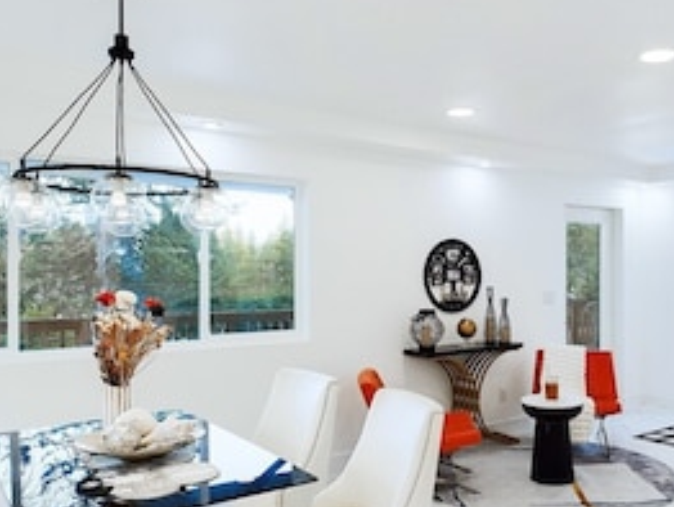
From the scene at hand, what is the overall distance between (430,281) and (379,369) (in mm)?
826

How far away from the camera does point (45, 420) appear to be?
405 centimetres

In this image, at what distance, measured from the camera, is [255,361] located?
15.4 ft

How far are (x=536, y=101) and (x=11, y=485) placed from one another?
3365 millimetres

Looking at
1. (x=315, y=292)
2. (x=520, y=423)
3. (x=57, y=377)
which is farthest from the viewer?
(x=520, y=423)

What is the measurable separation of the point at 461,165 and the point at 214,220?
322 centimetres

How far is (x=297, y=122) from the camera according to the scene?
176 inches

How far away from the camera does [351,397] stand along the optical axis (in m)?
5.05

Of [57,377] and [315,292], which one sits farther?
[315,292]

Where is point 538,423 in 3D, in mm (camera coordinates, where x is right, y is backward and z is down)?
(1412, -4457, 1179)

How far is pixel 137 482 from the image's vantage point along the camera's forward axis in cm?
219

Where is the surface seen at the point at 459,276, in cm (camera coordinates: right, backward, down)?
(106, -559, 21)

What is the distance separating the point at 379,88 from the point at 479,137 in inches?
56.4

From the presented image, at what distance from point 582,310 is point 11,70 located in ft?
16.9

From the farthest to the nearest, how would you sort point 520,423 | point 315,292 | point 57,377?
1. point 520,423
2. point 315,292
3. point 57,377

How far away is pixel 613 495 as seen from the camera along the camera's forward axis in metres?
4.01

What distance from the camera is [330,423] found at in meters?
2.97

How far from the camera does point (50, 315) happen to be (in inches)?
166

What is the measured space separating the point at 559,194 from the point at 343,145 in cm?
247

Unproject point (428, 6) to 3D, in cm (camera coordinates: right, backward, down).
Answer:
(40, -281, -97)

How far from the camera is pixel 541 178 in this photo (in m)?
6.14

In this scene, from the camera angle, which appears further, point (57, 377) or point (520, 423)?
point (520, 423)
